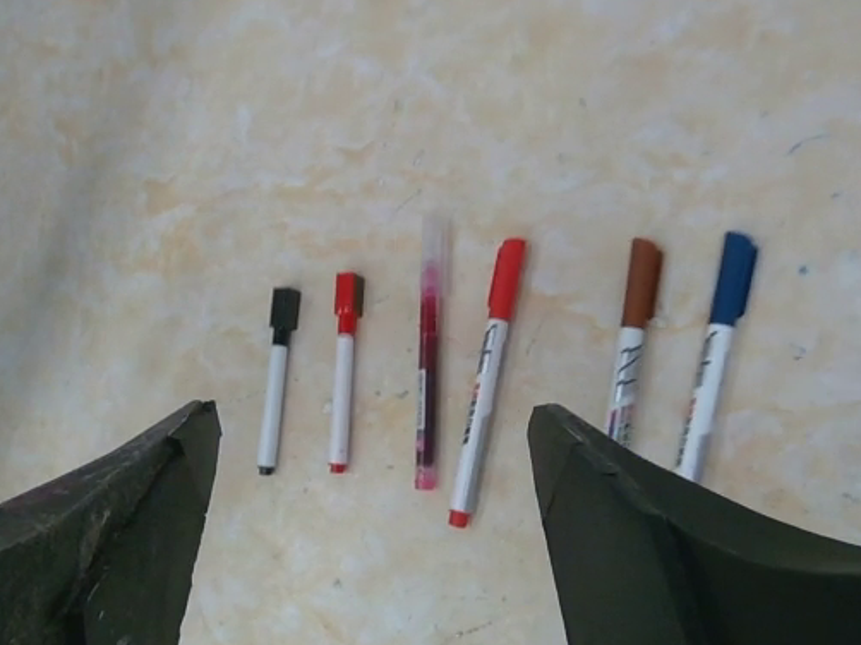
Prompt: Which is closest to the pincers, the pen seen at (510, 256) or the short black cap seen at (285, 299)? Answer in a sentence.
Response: The pen is closer.

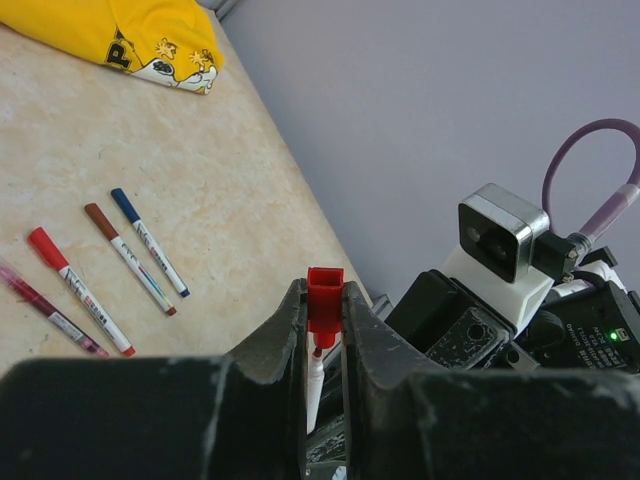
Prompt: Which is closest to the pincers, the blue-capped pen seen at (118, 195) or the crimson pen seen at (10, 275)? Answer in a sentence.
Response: The crimson pen is closer.

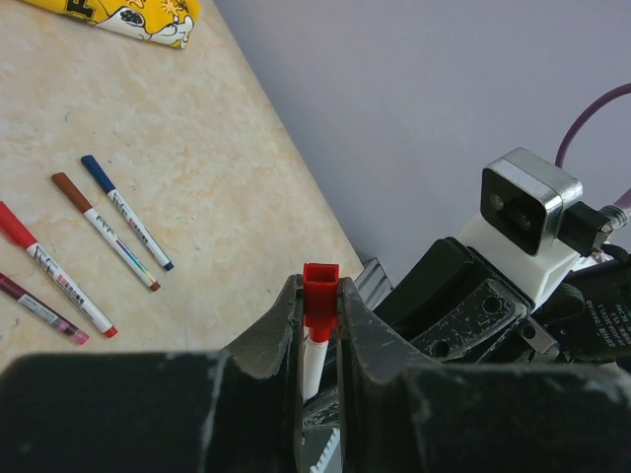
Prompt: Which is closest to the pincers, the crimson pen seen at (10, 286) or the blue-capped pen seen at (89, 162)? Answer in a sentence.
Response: The crimson pen is closer.

